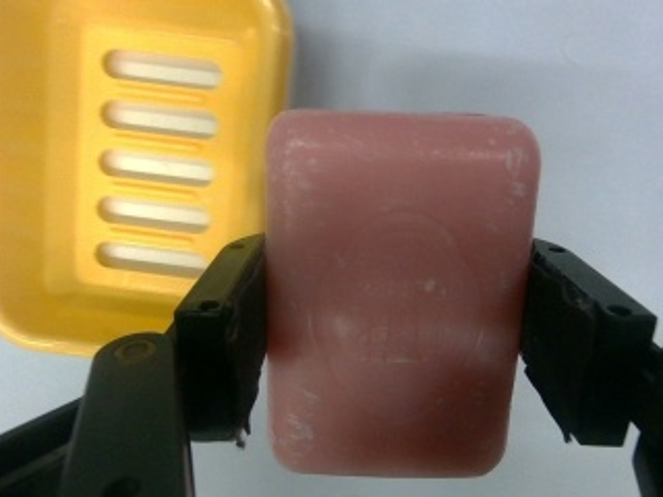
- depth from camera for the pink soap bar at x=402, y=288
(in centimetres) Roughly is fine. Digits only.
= 8
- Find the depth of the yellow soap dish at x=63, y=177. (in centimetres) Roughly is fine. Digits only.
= 16
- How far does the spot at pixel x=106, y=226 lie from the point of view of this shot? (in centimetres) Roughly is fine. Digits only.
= 17
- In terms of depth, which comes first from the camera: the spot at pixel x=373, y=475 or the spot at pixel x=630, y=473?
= spot at pixel x=373, y=475
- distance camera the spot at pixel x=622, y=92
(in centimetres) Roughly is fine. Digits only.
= 16
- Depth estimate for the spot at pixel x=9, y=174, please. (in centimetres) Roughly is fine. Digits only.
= 15
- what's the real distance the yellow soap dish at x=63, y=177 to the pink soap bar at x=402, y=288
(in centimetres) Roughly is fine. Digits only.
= 14
